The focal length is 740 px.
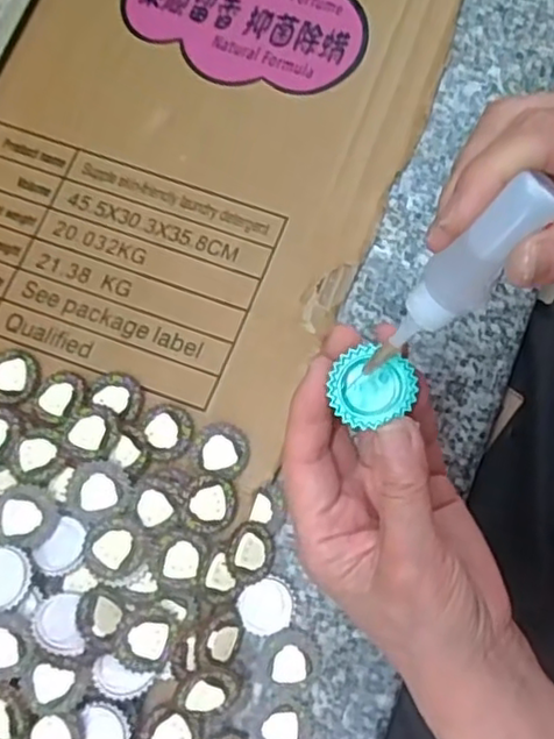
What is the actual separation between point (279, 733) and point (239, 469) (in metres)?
0.122

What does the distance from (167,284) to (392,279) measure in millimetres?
119

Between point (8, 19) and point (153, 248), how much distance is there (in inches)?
6.23

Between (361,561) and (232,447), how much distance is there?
102 millimetres

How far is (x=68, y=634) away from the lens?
33.4 cm

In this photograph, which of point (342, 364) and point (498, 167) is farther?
point (342, 364)

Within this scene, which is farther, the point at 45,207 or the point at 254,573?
the point at 45,207

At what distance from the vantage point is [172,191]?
41.4 cm

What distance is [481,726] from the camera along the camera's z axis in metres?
0.284

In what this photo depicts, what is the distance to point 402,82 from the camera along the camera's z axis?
1.341ft

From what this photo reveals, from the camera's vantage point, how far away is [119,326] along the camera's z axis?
1.309 feet

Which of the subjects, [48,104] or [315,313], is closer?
[315,313]

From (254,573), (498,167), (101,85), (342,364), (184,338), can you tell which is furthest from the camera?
(101,85)

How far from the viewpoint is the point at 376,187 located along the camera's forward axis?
0.400 m

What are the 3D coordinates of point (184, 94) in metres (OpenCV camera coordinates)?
(-0.050, -0.155, 0.427)

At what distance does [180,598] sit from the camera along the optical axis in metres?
0.353

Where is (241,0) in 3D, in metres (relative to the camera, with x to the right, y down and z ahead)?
(-0.018, -0.213, 0.432)

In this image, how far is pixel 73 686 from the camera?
1.117 ft

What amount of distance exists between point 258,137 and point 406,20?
0.360ft

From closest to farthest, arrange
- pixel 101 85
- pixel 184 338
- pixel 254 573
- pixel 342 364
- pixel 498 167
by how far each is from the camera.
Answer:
1. pixel 498 167
2. pixel 342 364
3. pixel 254 573
4. pixel 184 338
5. pixel 101 85

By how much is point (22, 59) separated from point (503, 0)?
0.284 metres

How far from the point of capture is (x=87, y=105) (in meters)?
0.435

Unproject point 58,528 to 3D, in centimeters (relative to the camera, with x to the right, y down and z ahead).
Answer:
(-9.8, 7.3, 36.1)
